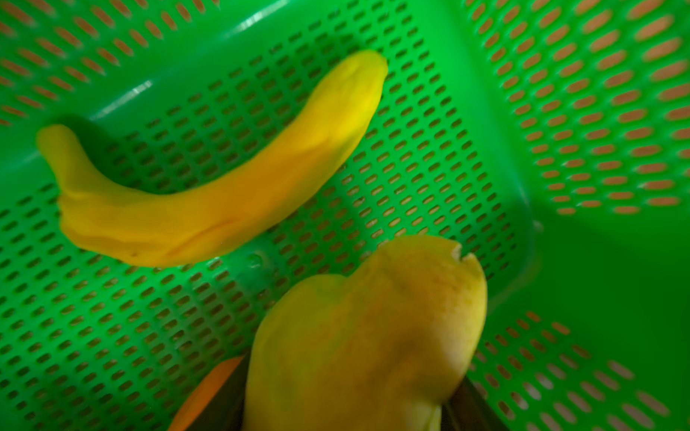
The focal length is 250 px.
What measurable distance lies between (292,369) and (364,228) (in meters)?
0.087

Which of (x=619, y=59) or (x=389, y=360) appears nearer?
(x=389, y=360)

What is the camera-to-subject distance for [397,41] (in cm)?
13.6

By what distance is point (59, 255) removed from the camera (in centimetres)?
12.6

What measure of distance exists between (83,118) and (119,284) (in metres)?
0.078

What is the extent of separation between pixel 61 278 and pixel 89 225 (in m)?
0.053

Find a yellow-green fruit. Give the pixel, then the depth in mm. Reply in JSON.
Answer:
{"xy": [365, 342], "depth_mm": 63}

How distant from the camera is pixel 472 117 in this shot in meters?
0.143

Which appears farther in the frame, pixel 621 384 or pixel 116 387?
pixel 116 387

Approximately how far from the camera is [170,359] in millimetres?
137

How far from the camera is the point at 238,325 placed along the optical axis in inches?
5.48

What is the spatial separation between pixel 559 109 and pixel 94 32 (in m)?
0.209

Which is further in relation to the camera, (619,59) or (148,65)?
(148,65)

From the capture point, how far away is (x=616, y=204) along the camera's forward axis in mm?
121

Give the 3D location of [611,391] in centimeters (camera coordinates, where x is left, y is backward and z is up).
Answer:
(-11.6, -11.1, -7.2)

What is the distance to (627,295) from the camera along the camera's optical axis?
0.119 meters

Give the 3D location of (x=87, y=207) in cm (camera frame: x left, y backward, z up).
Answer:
(10.4, -10.2, 0.3)

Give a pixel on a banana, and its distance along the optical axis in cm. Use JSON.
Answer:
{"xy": [222, 206], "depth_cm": 10.5}

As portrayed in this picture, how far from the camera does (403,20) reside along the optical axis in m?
0.136
